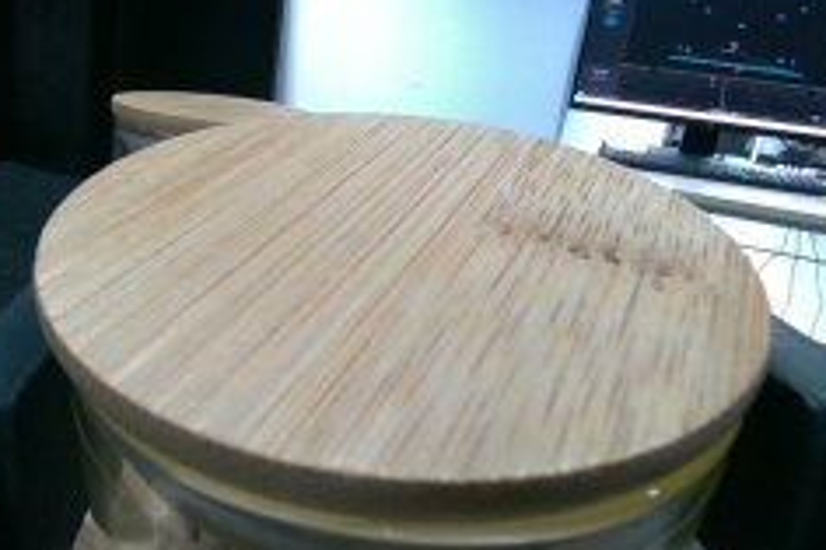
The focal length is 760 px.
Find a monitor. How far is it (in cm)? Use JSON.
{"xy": [733, 43], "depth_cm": 163.4}
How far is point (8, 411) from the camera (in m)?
0.068
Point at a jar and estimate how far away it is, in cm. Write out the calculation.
Position in the image: (411, 327)
Edges: (82, 401), (747, 401)
Apparent size = 747 - 82 = 665 px
Actual size ≈ 5.2 cm
Depth = focal length · actual size / apparent size = 760 · 5.2 / 665 = 5.9 cm
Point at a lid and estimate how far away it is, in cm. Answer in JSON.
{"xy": [159, 113], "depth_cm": 22.3}
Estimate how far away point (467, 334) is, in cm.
6.4
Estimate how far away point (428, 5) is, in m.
1.803
